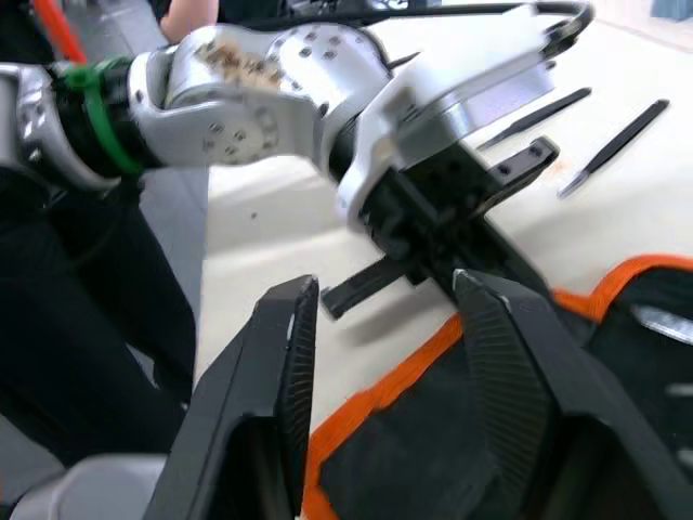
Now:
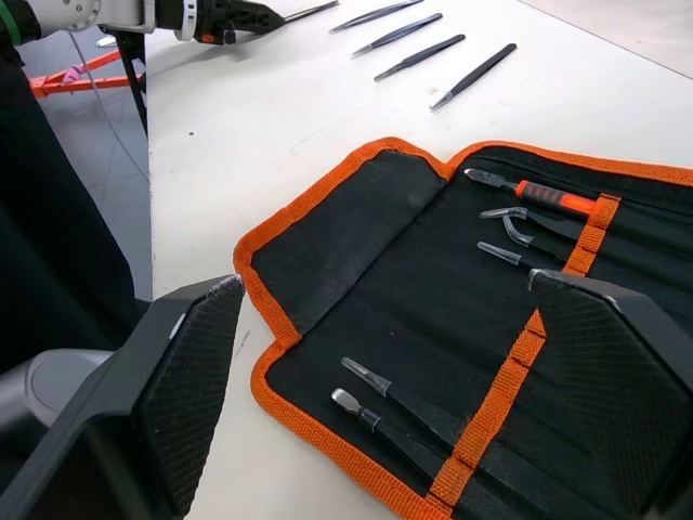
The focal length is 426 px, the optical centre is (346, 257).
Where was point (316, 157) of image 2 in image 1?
hidden
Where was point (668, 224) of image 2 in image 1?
out of view
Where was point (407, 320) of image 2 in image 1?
out of view
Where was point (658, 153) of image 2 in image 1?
out of view
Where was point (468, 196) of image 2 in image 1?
[641, 355]
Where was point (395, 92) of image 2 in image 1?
hidden
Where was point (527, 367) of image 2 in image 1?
out of view
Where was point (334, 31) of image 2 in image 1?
hidden
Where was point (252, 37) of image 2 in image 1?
hidden
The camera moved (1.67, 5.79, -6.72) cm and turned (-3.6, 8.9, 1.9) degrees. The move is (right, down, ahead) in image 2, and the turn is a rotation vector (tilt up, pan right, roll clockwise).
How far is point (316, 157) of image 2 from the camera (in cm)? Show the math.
Match in image 1: hidden, so can't triangulate
Depth by eye ≈ 30.0 cm
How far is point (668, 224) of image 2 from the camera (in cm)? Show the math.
Match in image 1: out of view, so can't triangulate
Depth by eye ≈ 19.7 cm
